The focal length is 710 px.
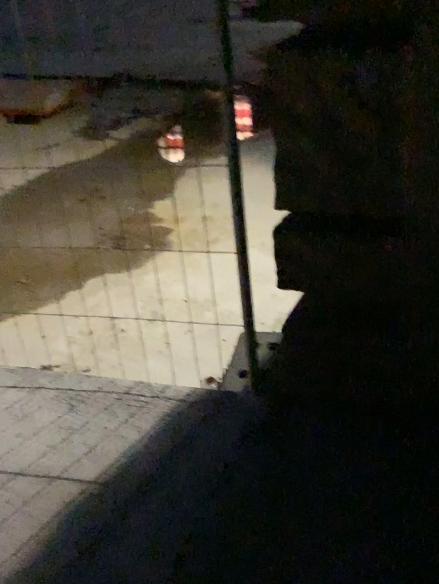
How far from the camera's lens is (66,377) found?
2.69 metres

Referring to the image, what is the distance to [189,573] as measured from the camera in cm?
175

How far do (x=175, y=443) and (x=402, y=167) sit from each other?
3.52 feet

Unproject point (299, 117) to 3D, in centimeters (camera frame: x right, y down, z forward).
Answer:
(22, -47, 194)

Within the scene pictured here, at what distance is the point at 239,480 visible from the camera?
2.04 meters

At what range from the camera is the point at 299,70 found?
6.22 ft

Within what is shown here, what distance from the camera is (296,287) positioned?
2222mm

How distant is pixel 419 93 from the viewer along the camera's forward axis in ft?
5.78

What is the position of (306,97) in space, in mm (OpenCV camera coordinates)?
(230, -518, 1916)

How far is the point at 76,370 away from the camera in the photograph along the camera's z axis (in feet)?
10.1

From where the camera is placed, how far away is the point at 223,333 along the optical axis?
3472 millimetres

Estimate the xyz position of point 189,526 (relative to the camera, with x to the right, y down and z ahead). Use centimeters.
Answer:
(-8, 64, 190)

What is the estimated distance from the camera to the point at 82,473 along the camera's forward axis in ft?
7.03
